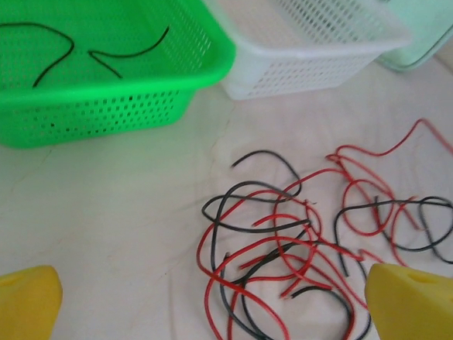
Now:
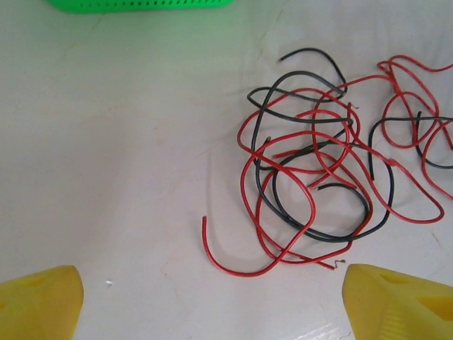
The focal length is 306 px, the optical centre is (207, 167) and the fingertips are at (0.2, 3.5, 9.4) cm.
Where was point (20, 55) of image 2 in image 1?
out of view
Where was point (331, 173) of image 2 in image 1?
[302, 276]
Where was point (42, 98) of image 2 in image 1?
out of view
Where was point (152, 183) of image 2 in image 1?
[107, 321]
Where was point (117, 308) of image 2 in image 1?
out of view
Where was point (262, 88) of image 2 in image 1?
[218, 197]
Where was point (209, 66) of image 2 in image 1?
[162, 182]
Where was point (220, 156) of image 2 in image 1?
[181, 276]
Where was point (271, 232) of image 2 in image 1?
out of view
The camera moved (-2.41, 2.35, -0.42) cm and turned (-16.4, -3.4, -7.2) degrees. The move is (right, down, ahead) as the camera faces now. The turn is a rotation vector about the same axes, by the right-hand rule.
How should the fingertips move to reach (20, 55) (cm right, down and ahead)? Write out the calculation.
Match in image 1: out of view, so can't triangulate
Estimated depth ≈ 25.9 cm
Right of the camera ≈ -16.0 cm
Down from the camera ≈ -9.6 cm
From the fingertips = (right, down, depth) - fingertips = (-16.0, -9.6, 25.9) - (0.2, 3.5, 9.4) = (-16.2, -13.1, 16.5) cm
Between the fingers? no
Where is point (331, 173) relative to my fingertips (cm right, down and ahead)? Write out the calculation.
Match in image 1: (302, 276)
Lens distortion: small
Corrected for the turn = (302, 276) rotated by (16.4, 3.4, 7.2) degrees = (307, 197)
Shift in x = 307 - 331 = -24 px
Pixels from centre = 307 - 207 = 100 px
Depth = (focal length × move right - pixels from centre × move ahead) / shift = (306 × (-2.41) - 100 × (-0.42)) / (-24) = (-737.46 - (-42)) / (-24) = -695.46 / (-24) = 29.0 cm
Right of the camera ≈ 11.9 cm
Down from the camera ≈ 0.5 cm
From the fingertips = (right, down, depth) - fingertips = (11.9, 0.5, 29.0) - (0.2, 3.5, 9.4) = (11.7, -3.0, 19.6) cm
Between the fingers? no
